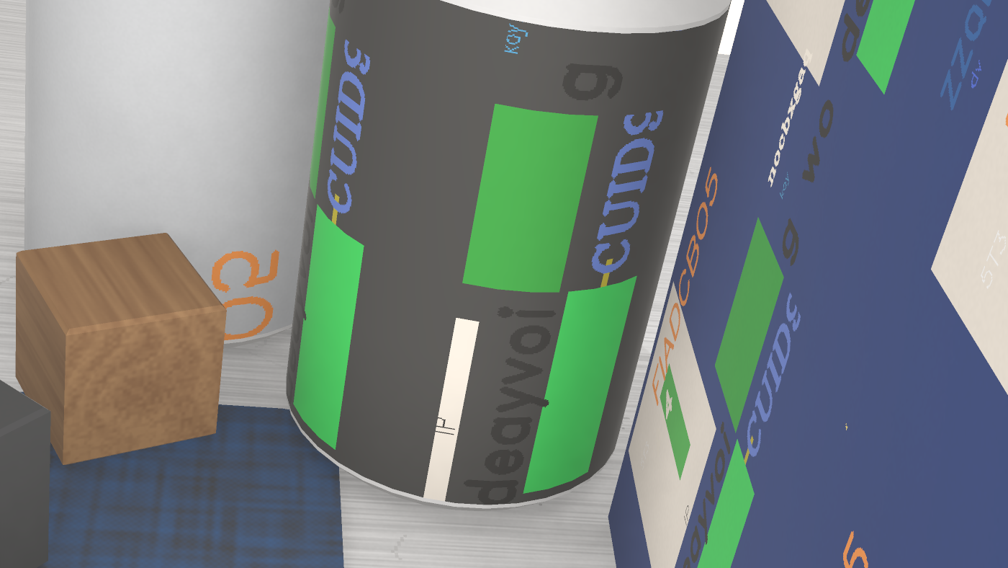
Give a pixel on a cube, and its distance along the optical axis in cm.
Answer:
[118, 344], 27.2 cm

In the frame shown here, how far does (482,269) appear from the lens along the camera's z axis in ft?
0.843

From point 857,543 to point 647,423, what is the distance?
0.361 ft

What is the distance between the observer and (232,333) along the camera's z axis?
32.2 centimetres

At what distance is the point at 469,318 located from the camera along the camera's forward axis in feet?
0.860

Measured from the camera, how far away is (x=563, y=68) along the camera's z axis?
0.238 m

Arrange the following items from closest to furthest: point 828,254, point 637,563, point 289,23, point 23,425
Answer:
1. point 828,254
2. point 23,425
3. point 637,563
4. point 289,23

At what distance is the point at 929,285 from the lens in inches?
6.02

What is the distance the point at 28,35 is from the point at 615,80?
0.449ft

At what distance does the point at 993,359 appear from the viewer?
0.136 metres

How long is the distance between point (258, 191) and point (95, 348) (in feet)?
0.178

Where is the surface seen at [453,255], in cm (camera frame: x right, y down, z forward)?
(-0.9, -0.5, 25.6)

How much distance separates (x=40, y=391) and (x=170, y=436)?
27 millimetres

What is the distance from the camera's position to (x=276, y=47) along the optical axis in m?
0.290

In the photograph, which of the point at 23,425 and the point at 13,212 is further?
the point at 13,212

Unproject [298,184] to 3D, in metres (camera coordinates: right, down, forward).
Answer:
(-0.045, -0.022, 0.312)

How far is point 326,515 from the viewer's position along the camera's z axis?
0.922ft

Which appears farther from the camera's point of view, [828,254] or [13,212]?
[13,212]
